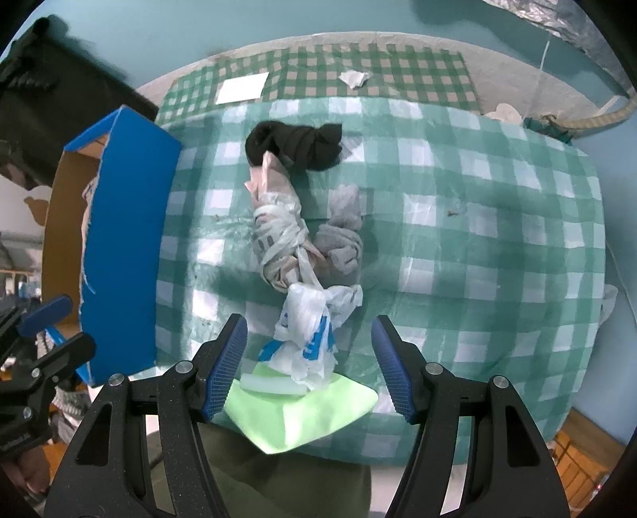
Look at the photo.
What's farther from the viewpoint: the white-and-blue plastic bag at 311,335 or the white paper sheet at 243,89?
white paper sheet
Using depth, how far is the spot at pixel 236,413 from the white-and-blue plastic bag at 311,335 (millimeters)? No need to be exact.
107
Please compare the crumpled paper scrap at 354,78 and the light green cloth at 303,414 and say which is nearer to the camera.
light green cloth
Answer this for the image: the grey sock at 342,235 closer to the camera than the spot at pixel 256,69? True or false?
True
